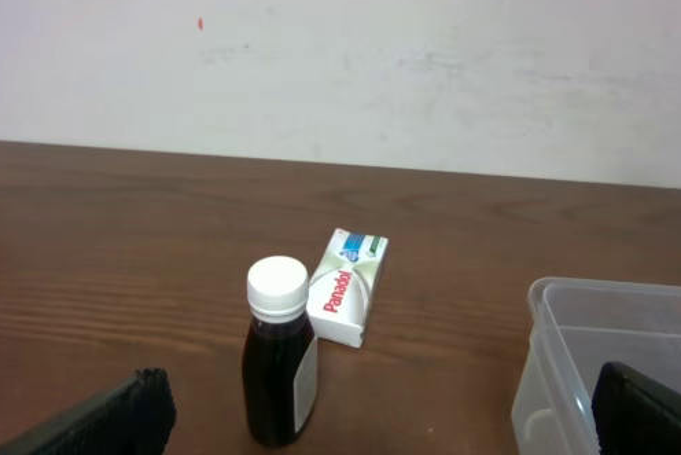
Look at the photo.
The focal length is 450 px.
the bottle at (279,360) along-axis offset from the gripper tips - 10.1 cm
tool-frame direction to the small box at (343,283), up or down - down
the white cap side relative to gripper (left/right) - left
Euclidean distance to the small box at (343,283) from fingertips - 25.3 cm
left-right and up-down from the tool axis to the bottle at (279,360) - left: 4.6 cm, then down: 8.5 cm
